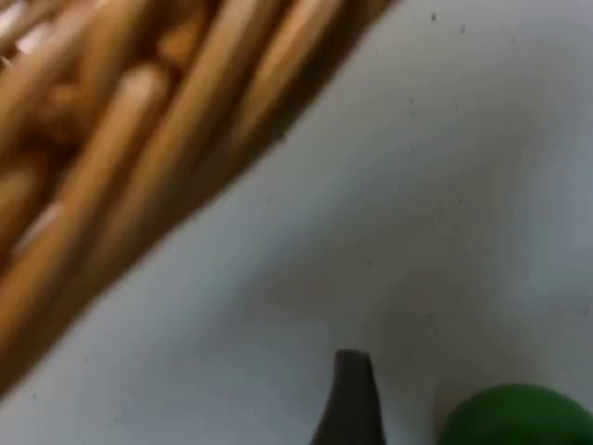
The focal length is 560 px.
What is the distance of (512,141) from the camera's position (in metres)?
0.171

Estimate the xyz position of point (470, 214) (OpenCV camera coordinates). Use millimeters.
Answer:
(52, -7, 169)

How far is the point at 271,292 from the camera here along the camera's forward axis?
0.560 feet

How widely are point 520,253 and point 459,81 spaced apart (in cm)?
5.5

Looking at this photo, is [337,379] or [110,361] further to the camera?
[110,361]

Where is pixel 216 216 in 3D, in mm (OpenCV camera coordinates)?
(-24, -7, 174)

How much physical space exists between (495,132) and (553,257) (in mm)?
41

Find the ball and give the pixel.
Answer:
[514, 419]

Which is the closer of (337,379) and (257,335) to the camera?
(337,379)

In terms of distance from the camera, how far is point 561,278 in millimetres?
165

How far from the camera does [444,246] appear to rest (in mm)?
168

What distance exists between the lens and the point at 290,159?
174mm

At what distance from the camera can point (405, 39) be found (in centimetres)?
17.6

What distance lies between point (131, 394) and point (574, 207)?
0.143 m

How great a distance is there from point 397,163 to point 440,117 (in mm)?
19

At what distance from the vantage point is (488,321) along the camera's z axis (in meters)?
0.165

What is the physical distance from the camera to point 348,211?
0.172 metres
